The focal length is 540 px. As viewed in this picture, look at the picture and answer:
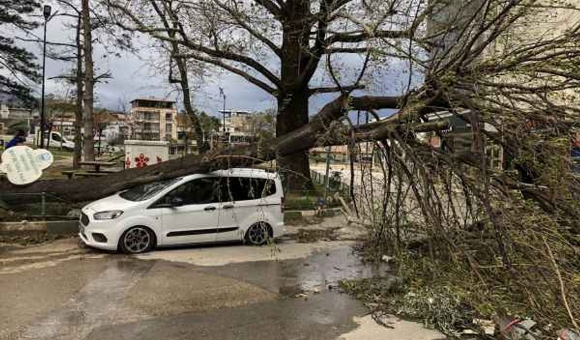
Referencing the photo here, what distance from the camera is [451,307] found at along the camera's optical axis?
21.4 feet

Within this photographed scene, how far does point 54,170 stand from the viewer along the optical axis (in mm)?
23625

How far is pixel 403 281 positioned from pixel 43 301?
15.9ft

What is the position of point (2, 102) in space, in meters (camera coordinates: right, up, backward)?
(-16.87, 3.93, -31.47)

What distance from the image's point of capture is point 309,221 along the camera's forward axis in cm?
1492

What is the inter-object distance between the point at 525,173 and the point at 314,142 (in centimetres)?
470

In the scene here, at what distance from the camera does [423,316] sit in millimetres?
6539

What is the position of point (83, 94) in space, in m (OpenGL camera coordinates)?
(-9.56, 3.48, -24.81)

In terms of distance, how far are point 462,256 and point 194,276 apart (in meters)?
4.22

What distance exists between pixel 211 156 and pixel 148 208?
72.2 inches

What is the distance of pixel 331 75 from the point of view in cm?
933

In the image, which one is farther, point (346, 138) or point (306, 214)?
point (306, 214)

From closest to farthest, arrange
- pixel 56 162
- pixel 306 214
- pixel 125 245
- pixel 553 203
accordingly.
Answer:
pixel 553 203 < pixel 125 245 < pixel 306 214 < pixel 56 162

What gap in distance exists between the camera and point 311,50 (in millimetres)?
15234

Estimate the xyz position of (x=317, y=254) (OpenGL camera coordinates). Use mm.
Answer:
(559, -1689, -10711)

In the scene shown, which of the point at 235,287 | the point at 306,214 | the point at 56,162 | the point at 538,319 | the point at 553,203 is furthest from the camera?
the point at 56,162

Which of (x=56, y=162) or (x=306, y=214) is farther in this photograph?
(x=56, y=162)

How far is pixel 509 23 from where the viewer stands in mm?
7297

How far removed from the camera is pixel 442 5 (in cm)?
1244

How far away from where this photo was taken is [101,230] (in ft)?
31.8

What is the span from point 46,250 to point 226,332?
18.7 feet

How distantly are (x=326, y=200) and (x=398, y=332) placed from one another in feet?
37.2

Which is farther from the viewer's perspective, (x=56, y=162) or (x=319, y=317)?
(x=56, y=162)
